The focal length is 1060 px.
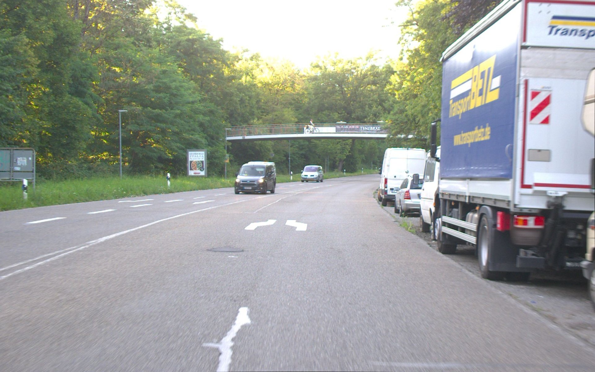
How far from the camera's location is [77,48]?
201 feet

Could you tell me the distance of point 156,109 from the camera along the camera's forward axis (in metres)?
77.7

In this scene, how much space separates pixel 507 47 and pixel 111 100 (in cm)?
6096

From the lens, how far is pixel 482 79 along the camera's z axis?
16786 millimetres

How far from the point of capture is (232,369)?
26.2 ft

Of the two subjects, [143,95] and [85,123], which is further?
[143,95]

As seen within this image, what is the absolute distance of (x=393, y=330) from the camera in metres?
10.0

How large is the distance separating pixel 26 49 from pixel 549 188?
44946 mm

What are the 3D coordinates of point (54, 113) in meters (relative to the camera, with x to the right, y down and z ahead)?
(-13.54, -3.84, 59.66)

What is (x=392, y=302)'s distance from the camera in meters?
12.3

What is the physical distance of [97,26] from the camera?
74.4 meters

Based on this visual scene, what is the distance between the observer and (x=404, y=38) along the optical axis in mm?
78504

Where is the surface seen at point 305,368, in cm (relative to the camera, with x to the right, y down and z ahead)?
(7, 140, 805)

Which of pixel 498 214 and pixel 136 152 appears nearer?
pixel 498 214

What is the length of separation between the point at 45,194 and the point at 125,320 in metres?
28.8

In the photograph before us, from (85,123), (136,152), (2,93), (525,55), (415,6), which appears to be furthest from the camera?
(136,152)

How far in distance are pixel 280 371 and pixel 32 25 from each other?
173 ft

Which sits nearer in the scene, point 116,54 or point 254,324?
point 254,324

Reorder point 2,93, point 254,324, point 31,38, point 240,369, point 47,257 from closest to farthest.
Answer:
point 240,369 < point 254,324 < point 47,257 < point 2,93 < point 31,38

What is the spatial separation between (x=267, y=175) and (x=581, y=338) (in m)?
51.5

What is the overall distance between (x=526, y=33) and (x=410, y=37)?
65781 millimetres

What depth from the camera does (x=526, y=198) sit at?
13302 millimetres

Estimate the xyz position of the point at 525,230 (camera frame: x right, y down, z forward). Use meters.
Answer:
(2.92, 0.61, 13.51)
